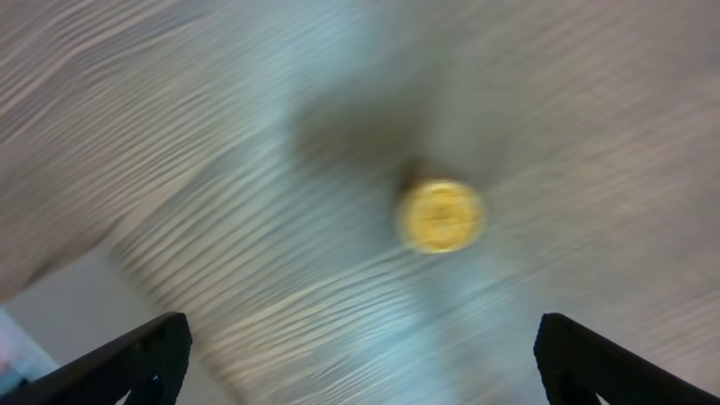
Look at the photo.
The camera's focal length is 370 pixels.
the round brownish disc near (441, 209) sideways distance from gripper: 2.2 inches to the right
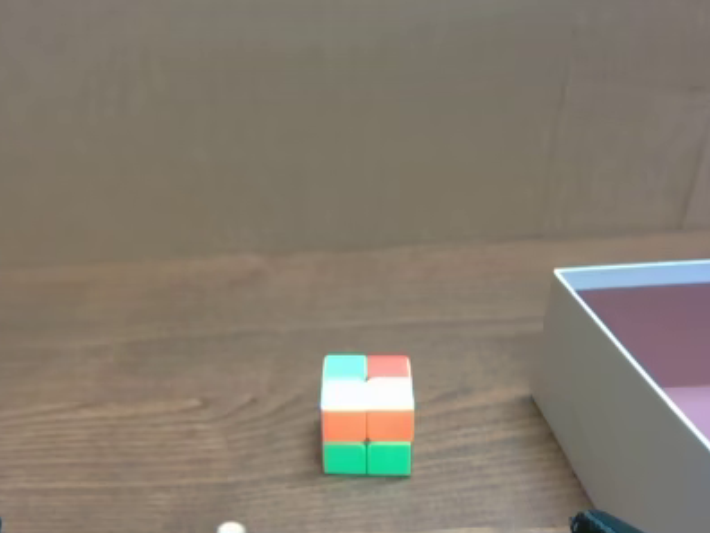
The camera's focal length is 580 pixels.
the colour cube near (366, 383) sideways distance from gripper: 1.7 inches to the right
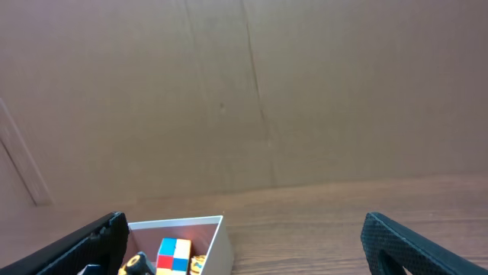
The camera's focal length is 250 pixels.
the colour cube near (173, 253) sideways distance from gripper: 4.6 inches to the left
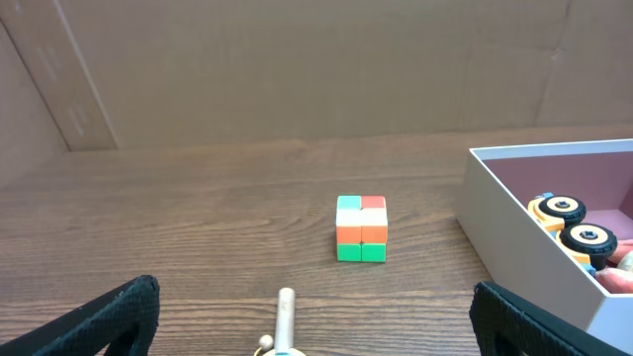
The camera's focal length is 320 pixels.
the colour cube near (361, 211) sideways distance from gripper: 1.7 inches to the right
